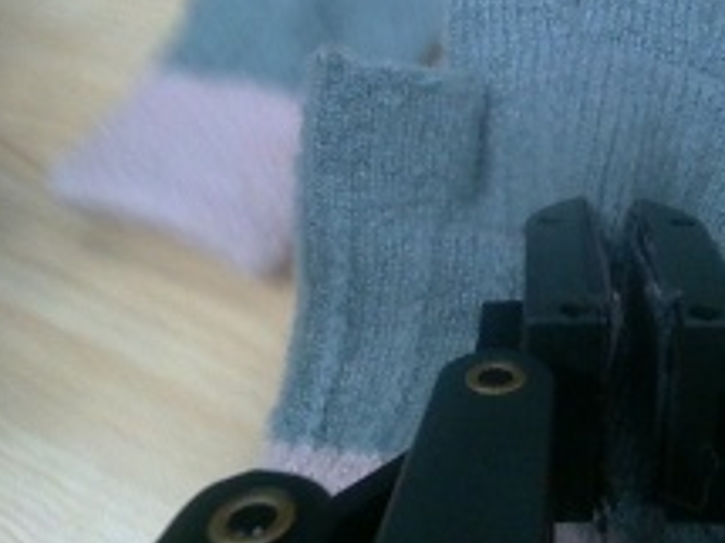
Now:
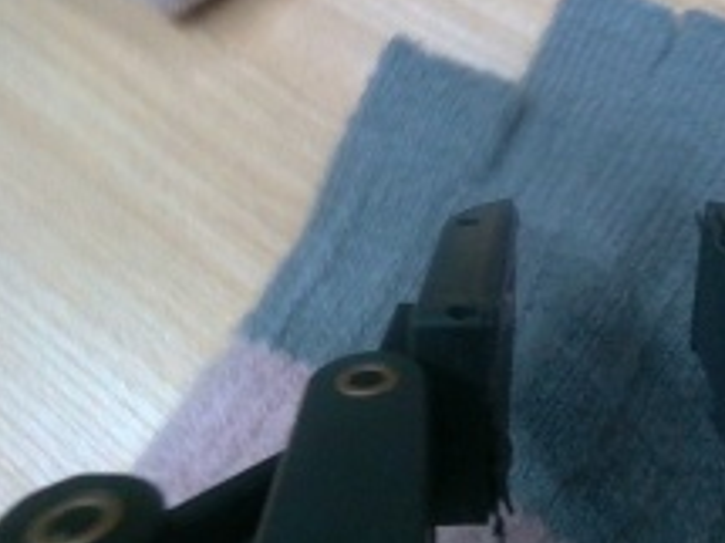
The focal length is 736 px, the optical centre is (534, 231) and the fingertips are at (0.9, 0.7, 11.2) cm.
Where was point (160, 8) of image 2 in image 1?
[255, 274]
